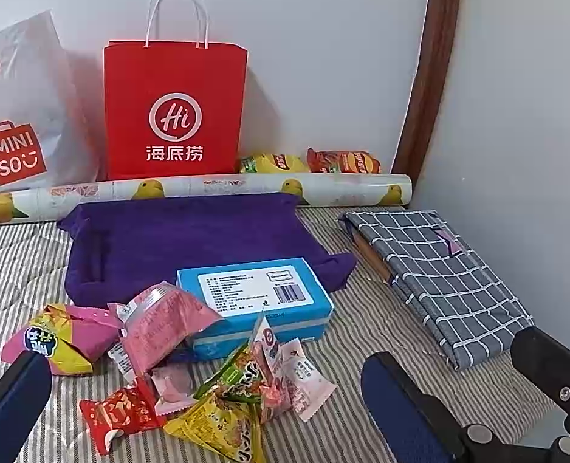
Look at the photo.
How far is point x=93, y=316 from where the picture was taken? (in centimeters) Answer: Approx. 34.1 cm
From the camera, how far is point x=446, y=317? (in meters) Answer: Approx. 0.464 m
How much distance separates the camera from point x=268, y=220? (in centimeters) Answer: Approx. 61.3 cm
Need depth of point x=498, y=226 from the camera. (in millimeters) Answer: Approx. 701 mm
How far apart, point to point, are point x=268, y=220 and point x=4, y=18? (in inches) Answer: Approx. 23.3 in
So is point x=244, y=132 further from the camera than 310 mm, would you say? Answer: Yes
